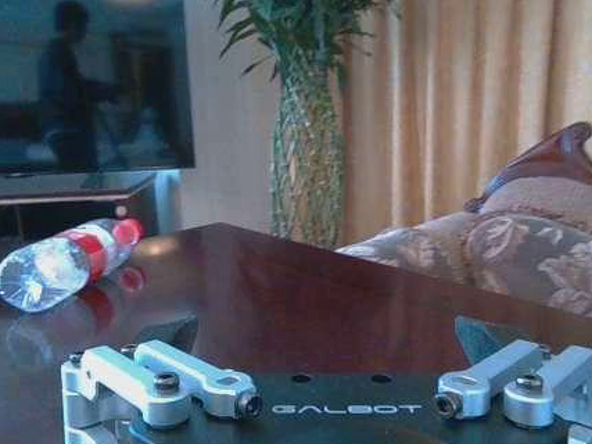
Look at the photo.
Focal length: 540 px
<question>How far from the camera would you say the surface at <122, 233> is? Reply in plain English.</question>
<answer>2.1 feet, roughly.</answer>
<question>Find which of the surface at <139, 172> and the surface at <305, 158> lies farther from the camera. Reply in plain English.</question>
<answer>The surface at <139, 172> is the farther one.</answer>
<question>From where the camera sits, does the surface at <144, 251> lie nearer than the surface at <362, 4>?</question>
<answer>Yes.</answer>
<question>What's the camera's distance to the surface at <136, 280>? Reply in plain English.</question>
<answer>Estimated at 2.0 feet.</answer>
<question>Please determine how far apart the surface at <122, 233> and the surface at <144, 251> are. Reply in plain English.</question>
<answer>My estimate is 0.3 feet.</answer>
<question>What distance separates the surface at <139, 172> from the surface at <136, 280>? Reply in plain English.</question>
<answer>7.1 feet or so.</answer>
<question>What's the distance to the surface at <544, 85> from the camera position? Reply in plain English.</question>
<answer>About 6.8 feet from the camera.</answer>
